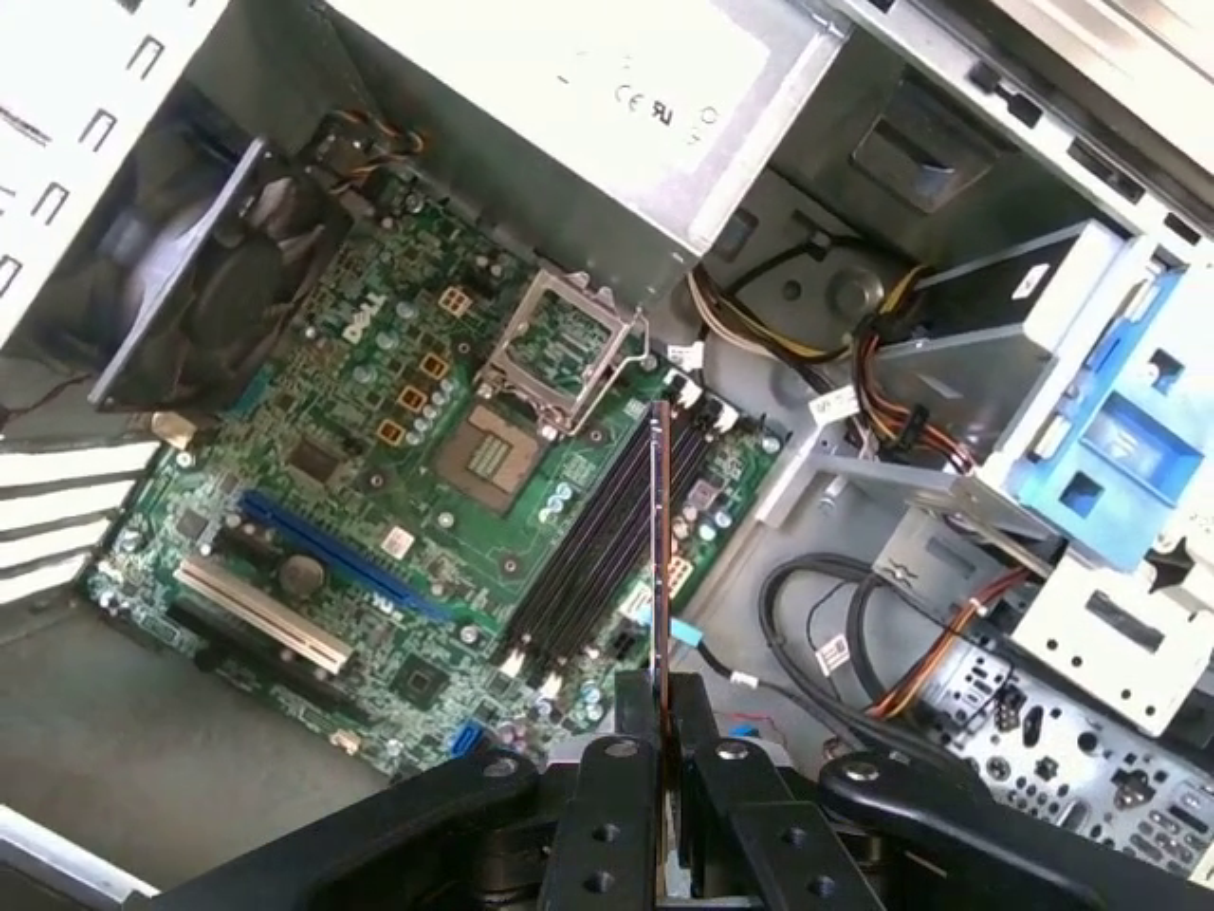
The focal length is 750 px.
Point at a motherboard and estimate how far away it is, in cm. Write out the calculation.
Position in the image: (399, 545)
Edge pixels: (300, 720), (579, 288)
Size in the image = √((579 − 300)² + (720 − 288)²) = 514 px
Real size ≈ 24.3 cm
Depth = focal length × real size ÷ size in the image = 750 × 24.3 ÷ 514 = 35.5 cm
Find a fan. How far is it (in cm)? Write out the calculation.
Position in the image: (196, 260)
Edge pixels: (102, 406), (269, 148)
Size in the image = √((269 − 102)² + (406 − 148)²) = 307 px
Real size ≈ 8.6 cm
Depth = focal length × real size ÷ size in the image = 750 × 8.6 ÷ 307 = 21.0 cm
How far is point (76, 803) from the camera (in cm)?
24.9
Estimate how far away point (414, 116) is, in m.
0.261
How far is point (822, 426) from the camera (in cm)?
37.4
